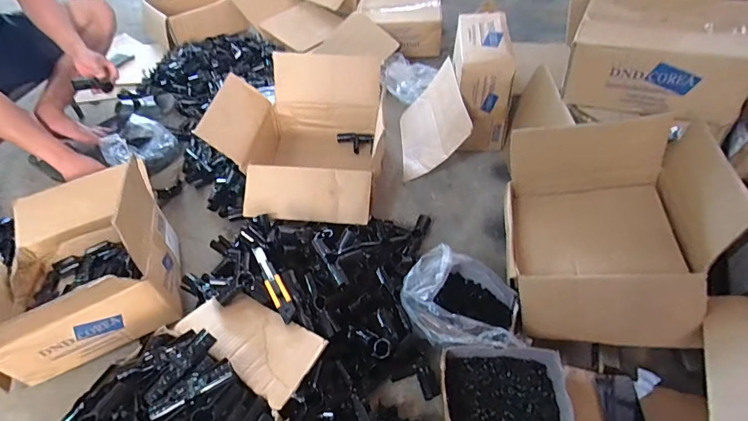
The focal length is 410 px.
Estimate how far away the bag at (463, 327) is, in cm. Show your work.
Endpoints: (400, 296), (517, 296)
True span ≈ 23.9 cm
Apparent span = 517 − 400 = 117 px
Depth = focal length × true span ÷ apparent span = 410 × 23.9 ÷ 117 = 83.8 cm
